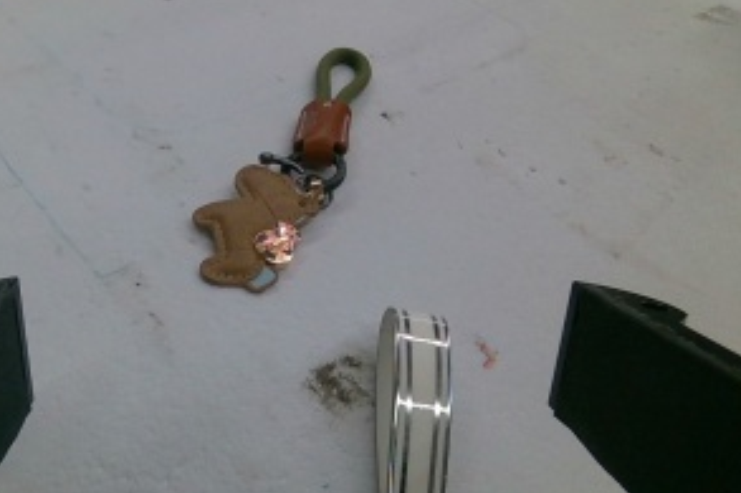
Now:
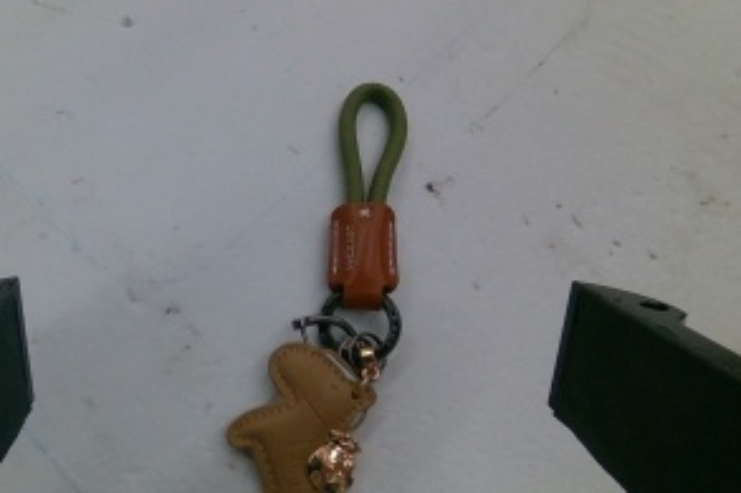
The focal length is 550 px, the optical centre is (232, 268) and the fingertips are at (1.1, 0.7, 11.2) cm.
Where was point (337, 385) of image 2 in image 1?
[288, 194]
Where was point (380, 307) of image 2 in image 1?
[332, 163]
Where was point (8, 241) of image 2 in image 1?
[47, 92]
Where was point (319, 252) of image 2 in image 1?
[289, 133]
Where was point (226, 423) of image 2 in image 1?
[193, 211]
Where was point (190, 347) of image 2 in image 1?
[175, 169]
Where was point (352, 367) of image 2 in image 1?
[303, 189]
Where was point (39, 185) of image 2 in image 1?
[79, 68]
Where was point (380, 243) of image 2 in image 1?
[337, 122]
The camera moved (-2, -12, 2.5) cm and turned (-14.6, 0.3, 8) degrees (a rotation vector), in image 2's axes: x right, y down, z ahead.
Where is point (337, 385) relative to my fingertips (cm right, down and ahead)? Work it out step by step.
Same point in image 1: (288, 194)
Lens distortion: small
Without the rotation = (288, 194) rotated by (14.6, -0.3, -8) degrees = (267, 36)
Parallax in y = 36 - 385 = -349 px
Pixels from centre = 36 - 268 = -232 px
Depth = (focal length * move down - pixels from centre * move ahead) / parallax = (550 * (-12) - (-232) * 2.5) / (-349) = (-6600 - (-580)) / (-349) = -6020 / (-349) = 17.2 cm
Right of the camera = (x - centre x) * depth / focal length = (337 - 232) * 17.2 / 550 = 3.3 cm
Down from the camera = (y - centre y) * depth / focal length = (385 - 268) * 17.2 / 550 = 3.7 cm
Offset = (right, down, depth) - fingertips = (3.3, 3.7, 17.2) - (1.1, 0.7, 11.2) = (2.2, 3.0, 6.0) cm
If I closed now, would that point be between the fingertips? no
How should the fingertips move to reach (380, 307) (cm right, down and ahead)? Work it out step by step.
Same point in image 1: (332, 163)
Lens distortion: small
Without the rotation = (332, 163) rotated by (14.6, -0.3, -8) degrees = (311, -7)
Parallax in y = -7 - 307 = -314 px
Pixels from centre = -7 - 268 = -275 px
Depth = (focal length * move down - pixels from centre * move ahead) / parallax = (550 * (-12) - (-275) * 2.5) / (-314) = (-6600 - (-687.5)) / (-314) = -5912.5 / (-314) = 18.8 cm
Right of the camera = (x - centre x) * depth / focal length = (380 - 232) * 18.8 / 550 = 5.1 cm
Down from the camera = (y - centre y) * depth / focal length = (307 - 268) * 18.8 / 550 = 1.3 cm
Offset = (right, down, depth) - fingertips = (5.1, 1.3, 18.8) - (1.1, 0.7, 11.2) = (4.0, 0.6, 7.6) cm
If I closed now, would that point be between the fingertips? no
